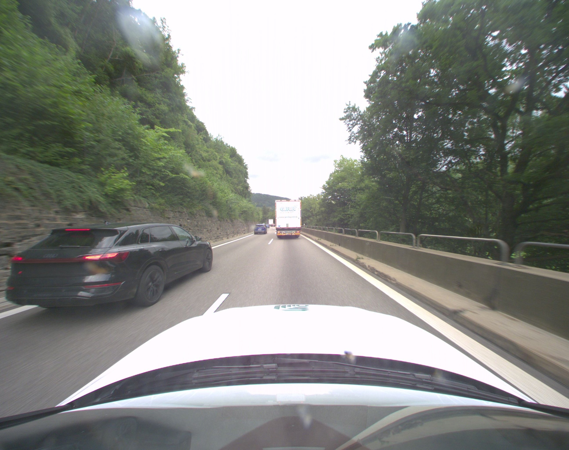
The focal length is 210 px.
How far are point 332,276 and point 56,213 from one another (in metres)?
7.92

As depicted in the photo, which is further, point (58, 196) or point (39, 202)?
point (58, 196)

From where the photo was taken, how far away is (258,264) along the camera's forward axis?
821 centimetres

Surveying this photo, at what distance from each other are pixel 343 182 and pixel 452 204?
13564mm

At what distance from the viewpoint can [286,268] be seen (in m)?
7.32

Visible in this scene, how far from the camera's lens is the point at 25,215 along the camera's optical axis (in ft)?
17.2

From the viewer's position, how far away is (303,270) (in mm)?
6918

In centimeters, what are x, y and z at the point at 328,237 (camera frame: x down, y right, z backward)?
(105, 319, -1693)

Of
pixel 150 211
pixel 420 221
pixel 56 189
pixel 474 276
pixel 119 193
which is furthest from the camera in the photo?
pixel 420 221

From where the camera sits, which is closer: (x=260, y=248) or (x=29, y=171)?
(x=29, y=171)

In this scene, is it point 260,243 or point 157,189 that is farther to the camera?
point 260,243

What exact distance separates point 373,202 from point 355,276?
16.8 meters

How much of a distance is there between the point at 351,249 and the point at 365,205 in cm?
1227

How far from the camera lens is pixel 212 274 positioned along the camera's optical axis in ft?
21.6

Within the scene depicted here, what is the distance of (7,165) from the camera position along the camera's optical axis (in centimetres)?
512

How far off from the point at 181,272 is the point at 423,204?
19.7 metres

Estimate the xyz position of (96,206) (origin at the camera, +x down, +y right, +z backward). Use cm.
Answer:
(-56, -649, -719)

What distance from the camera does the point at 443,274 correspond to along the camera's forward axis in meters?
4.55

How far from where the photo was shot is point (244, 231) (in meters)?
32.4

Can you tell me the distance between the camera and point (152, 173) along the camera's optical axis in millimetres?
10967

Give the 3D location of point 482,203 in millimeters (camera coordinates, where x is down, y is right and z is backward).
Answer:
(-1699, 16189, -17777)

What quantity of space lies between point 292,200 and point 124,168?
45.7ft

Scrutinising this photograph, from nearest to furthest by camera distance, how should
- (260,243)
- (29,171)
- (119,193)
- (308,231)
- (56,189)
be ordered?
(29,171), (56,189), (119,193), (260,243), (308,231)
